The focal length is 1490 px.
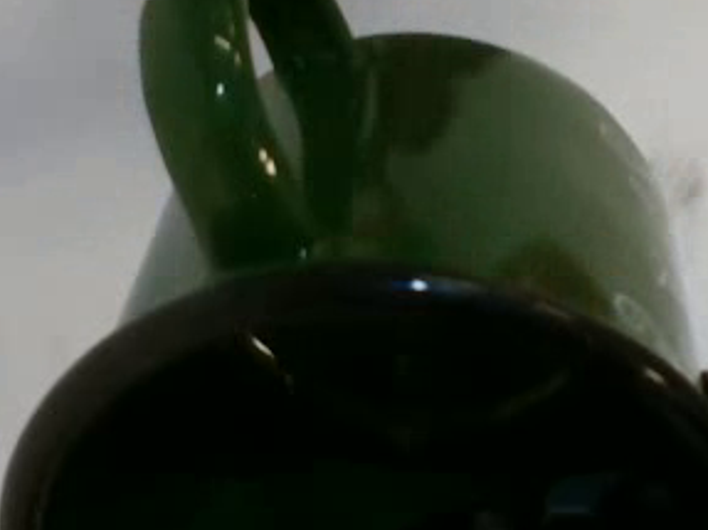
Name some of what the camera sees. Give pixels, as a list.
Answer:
- green mug [383, 247]

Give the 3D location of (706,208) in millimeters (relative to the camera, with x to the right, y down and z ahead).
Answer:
(93, -15, 388)

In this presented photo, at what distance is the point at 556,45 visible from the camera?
0.401 metres

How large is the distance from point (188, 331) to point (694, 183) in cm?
27.4

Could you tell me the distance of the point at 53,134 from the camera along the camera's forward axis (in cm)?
43.0

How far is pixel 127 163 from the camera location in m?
0.424

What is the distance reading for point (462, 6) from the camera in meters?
0.408

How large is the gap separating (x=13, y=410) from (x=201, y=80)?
29.9 cm

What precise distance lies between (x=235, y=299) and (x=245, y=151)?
0.047 feet

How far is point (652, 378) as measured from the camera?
0.143m

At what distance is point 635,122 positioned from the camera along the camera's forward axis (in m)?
0.395

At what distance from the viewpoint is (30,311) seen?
16.75 inches

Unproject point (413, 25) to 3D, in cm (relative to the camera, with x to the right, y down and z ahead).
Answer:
(1.6, -6.7, 41.0)

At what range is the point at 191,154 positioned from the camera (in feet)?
0.461

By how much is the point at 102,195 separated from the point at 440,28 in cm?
10.6
